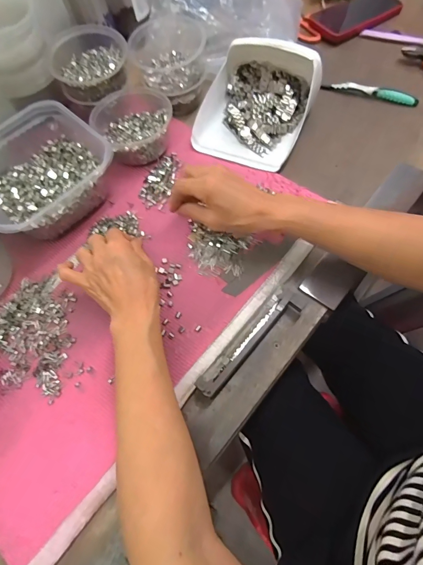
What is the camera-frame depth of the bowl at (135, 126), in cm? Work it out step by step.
Edge pixels: (89, 118), (171, 118)
Physical size across the line of sight ≈ 12.4 cm
Size in the image = 171 − 89 = 82 px
Focal length ≈ 330 px
Distance = focal length × physical size / size in the image = 330 × 12.4 / 82 = 49.9 cm
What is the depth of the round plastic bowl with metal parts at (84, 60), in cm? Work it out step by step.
Edge pixels: (89, 24), (89, 105)
Physical size across the line of sight ≈ 12.4 cm
Size in the image = 105 − 24 = 81 px
Distance = focal length × physical size / size in the image = 330 × 12.4 / 81 = 50.5 cm
